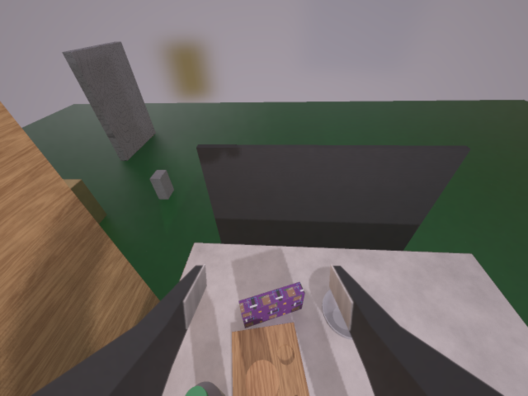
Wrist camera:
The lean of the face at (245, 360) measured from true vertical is 90 deg.
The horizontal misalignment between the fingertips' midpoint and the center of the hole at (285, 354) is 4.9 cm.
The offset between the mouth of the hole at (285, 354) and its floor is 0.5 cm.
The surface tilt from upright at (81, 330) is 0 deg.
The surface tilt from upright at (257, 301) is 90 deg.
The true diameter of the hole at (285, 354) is 3.2 cm.
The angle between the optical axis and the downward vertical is 49 deg.
